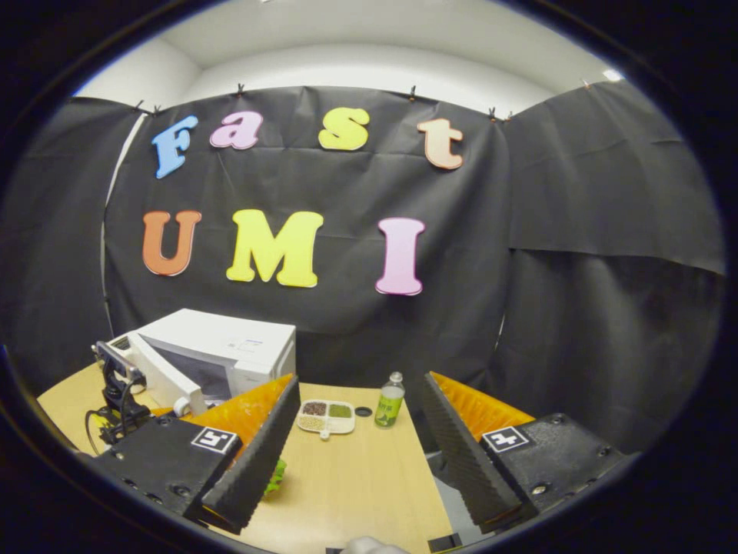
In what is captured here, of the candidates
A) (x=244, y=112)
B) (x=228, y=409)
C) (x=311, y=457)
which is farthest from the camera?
(x=244, y=112)

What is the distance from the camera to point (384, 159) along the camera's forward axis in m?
0.833

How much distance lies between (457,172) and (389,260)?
49.1 centimetres

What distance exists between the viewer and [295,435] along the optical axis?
469 millimetres

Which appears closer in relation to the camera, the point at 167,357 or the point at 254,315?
the point at 167,357

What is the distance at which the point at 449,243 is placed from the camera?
87.1 centimetres

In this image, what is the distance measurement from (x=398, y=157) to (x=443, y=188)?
8.54 inches

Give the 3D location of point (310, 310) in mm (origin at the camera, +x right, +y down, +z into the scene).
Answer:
(-206, 134, 842)

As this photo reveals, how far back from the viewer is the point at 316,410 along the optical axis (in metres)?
0.588

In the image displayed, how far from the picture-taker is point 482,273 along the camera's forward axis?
2.901ft

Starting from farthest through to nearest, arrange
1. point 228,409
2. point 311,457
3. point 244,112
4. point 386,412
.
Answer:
point 244,112, point 386,412, point 311,457, point 228,409

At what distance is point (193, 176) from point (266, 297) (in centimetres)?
65.5

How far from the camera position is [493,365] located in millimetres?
877

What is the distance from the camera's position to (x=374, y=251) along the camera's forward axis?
85.4 centimetres

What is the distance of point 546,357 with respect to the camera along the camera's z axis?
2.037 ft

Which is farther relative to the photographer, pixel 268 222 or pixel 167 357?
pixel 268 222

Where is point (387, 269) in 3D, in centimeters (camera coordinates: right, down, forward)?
(6.6, -2.9, 85.3)

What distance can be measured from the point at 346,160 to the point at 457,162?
0.441 m

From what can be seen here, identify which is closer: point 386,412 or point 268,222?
point 386,412

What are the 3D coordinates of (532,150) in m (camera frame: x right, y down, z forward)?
(0.678, -0.585, 0.701)

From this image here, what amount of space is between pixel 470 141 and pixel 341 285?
2.916 feet

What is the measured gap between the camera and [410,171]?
839 millimetres

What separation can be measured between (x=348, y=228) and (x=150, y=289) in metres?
0.906
